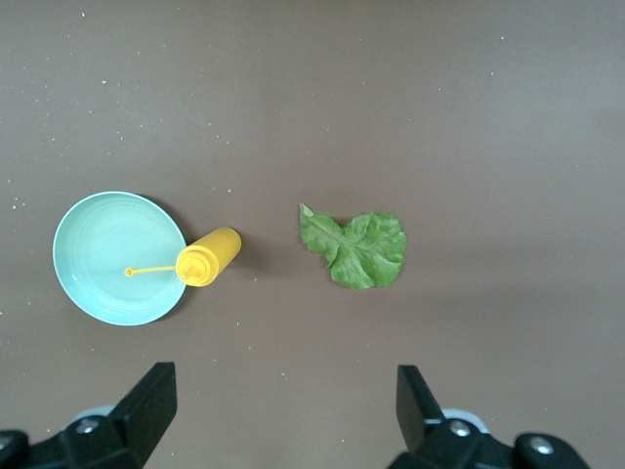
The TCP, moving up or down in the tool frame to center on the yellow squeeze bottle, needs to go 0.8 cm up.
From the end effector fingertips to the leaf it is 39.2 cm.
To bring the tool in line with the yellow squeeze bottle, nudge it left.
